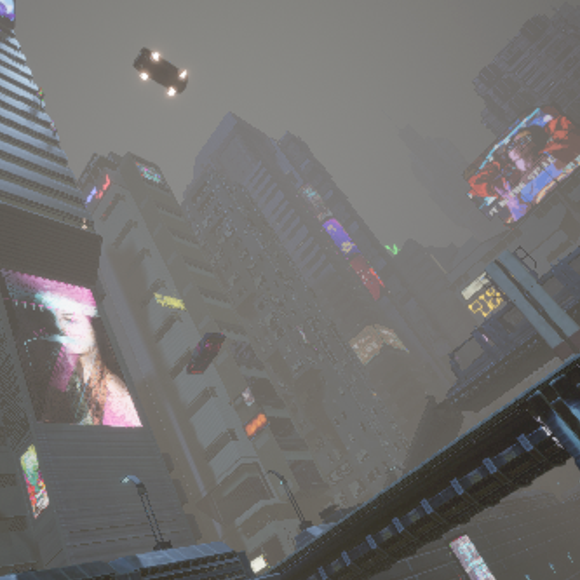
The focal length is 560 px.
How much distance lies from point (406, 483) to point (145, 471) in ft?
71.6

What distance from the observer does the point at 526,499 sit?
170 feet

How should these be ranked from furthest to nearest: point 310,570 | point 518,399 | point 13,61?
point 13,61 > point 310,570 > point 518,399

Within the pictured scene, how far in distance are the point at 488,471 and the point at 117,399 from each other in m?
31.7

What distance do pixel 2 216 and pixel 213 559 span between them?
3247 centimetres

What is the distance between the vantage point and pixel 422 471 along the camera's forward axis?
19836 millimetres

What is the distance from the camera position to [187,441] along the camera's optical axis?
63.8 meters

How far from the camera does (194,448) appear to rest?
62.8 meters

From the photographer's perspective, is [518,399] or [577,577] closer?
[518,399]

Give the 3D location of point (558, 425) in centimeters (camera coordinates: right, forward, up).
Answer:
(820, 1730, -430)

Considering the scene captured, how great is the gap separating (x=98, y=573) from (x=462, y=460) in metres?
12.9

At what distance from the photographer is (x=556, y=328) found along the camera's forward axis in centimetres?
4014

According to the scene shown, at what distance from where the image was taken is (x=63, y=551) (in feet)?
90.5

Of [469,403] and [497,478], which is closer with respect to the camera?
[497,478]

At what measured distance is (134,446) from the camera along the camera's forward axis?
121 ft

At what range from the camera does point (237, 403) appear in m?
64.1

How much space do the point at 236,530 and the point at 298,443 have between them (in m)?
12.3

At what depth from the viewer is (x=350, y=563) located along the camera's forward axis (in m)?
20.1

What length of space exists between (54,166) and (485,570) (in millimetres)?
48176

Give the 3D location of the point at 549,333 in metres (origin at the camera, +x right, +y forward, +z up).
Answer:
(18.00, 40.43, -3.44)

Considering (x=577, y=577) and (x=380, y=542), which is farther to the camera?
(x=577, y=577)

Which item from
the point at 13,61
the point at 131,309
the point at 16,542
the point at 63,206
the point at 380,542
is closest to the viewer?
the point at 380,542

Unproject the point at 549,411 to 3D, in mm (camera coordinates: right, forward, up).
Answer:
(8018, 17543, -3923)
